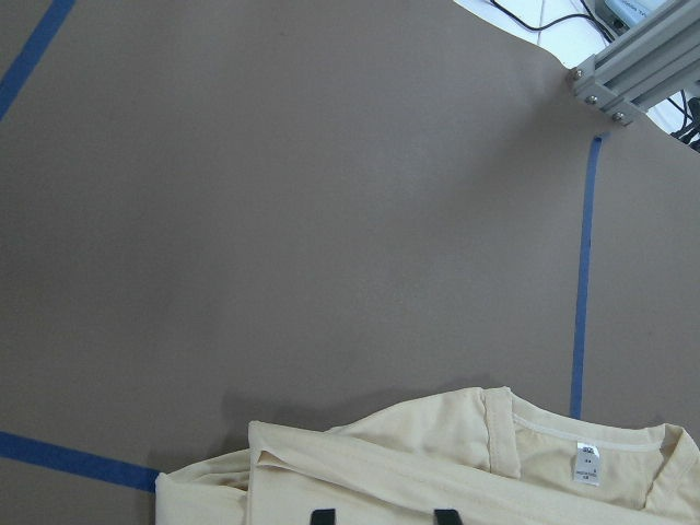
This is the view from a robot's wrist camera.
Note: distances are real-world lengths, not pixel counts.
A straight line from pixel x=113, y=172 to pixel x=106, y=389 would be 11.6 cm long.
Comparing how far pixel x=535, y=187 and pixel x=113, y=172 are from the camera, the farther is pixel x=535, y=187.
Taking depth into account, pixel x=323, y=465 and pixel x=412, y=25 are 32.9 cm apart.
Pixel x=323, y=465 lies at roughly 27.4 cm from the camera.
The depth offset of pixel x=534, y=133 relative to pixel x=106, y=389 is 17.5 cm.
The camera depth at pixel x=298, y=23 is 35.6 cm.
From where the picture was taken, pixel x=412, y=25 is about 40.1 cm away.
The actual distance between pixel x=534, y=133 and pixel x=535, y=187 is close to 5.0 cm.
